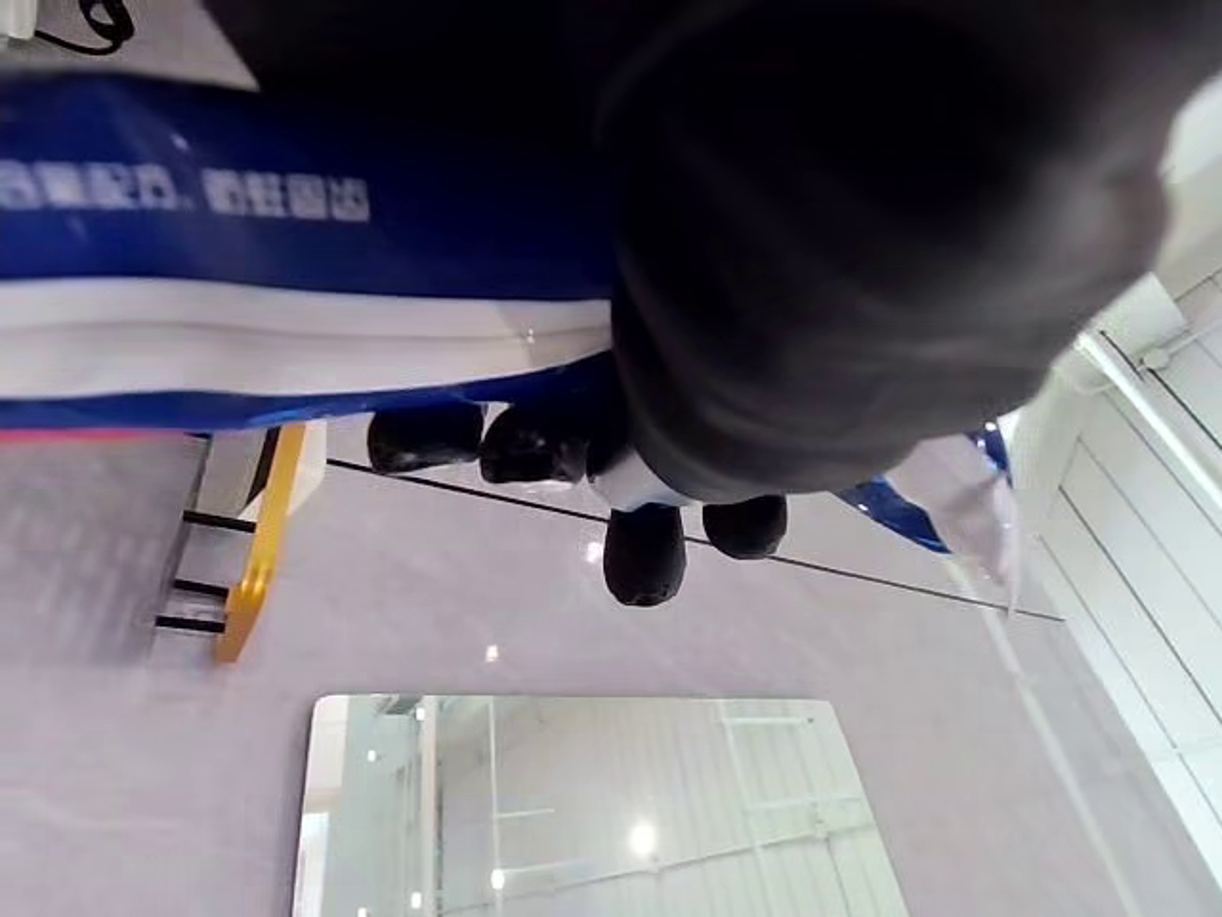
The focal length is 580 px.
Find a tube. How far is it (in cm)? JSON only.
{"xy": [285, 289], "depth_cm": 6.6}
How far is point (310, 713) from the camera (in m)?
0.386
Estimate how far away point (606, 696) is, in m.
0.527
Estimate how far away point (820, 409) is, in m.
0.076
